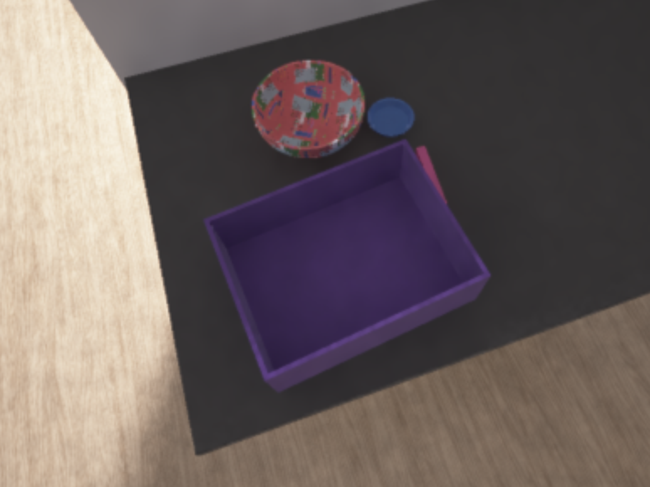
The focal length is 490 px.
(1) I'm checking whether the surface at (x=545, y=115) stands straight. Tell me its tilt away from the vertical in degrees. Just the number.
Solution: 90
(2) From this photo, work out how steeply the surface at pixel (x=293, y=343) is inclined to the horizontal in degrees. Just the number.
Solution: 0
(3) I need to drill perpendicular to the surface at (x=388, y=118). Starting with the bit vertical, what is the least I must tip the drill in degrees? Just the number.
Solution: 0
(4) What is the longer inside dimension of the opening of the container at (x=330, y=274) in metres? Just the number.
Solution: 0.332
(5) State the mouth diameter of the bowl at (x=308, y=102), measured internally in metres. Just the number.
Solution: 0.194
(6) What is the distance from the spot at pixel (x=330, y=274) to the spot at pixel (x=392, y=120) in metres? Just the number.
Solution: 0.339
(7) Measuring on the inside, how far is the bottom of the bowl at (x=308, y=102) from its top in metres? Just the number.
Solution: 0.069
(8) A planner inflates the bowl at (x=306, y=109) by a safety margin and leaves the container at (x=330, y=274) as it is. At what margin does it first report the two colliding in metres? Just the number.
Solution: 0.068
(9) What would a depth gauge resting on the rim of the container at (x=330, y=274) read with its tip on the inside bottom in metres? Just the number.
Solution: 0.100
